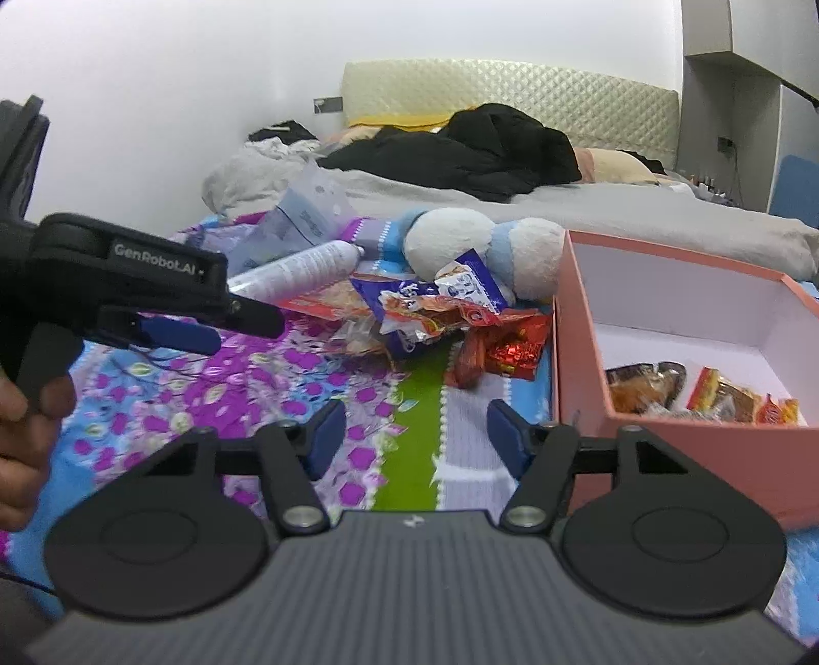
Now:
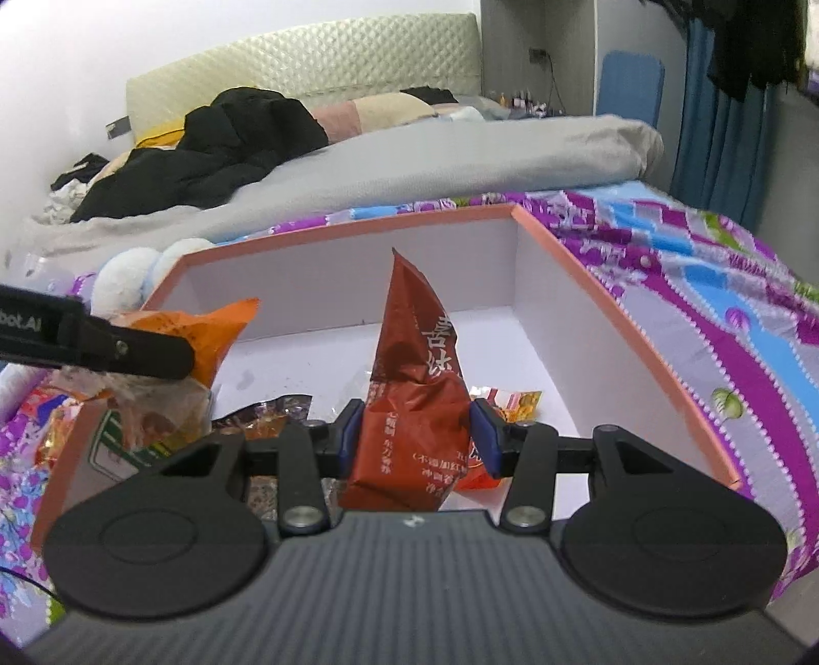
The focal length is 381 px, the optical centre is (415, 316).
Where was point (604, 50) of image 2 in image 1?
[784, 153]
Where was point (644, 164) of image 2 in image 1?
[815, 269]
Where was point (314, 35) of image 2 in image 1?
[537, 75]
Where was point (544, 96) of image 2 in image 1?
[726, 186]
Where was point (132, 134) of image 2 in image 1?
[342, 115]
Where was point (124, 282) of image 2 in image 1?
[470, 231]
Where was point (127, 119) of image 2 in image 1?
[339, 99]
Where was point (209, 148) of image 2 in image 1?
[476, 149]
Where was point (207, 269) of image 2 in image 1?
[581, 248]
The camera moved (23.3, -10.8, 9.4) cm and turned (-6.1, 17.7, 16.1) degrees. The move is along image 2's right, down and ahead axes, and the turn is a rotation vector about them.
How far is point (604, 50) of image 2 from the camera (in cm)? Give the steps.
Match in image 1: (784, 153)
Lens distortion: too large to triangulate
Depth ≈ 128.5 cm
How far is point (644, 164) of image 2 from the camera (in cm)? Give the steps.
Match in image 1: (815, 269)
Lens distortion: too large to triangulate
Depth ≈ 76.3 cm
